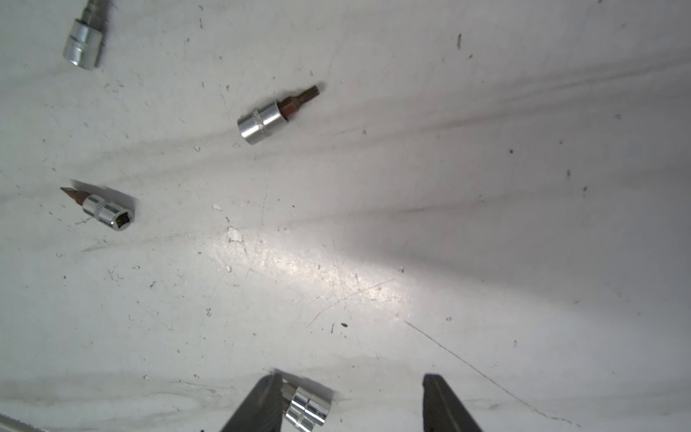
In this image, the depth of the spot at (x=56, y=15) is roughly 14 cm.
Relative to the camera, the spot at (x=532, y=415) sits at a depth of 14 cm.
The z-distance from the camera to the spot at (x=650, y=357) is 13 cm.
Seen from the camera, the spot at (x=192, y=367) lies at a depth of 17 cm.
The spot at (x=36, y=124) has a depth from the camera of 16 cm.
